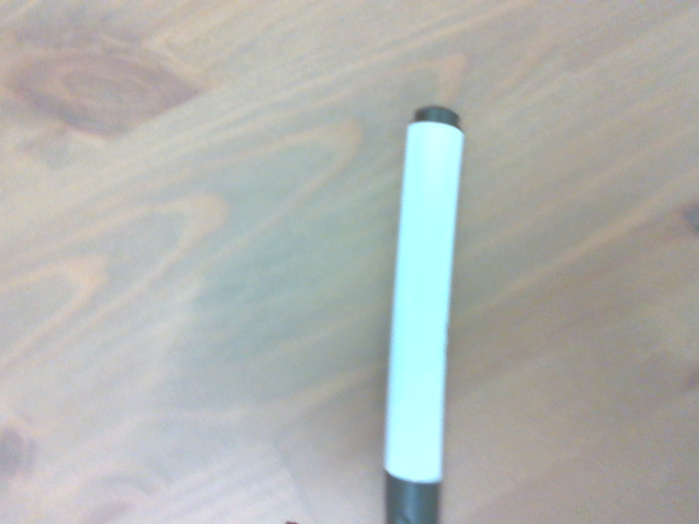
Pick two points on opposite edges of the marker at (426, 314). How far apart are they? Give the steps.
True size: about 1.5 cm
Edges: (392, 313), (449, 316)
Size in pixels = sqrt((449 - 392)^2 + (316 - 313)^2) = 57 px
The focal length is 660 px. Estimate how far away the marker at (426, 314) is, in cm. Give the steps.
Distance = focal length * true size / size in pixels = 660 * 1.5 / 57 = 17.4 cm
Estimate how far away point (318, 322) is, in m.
0.190
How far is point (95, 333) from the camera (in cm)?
19.1
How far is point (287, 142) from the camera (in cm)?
19.5
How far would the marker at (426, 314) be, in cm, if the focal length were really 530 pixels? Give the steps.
Distance = focal length * true size / size in pixels = 530 * 1.5 / 57 = 13.9 cm
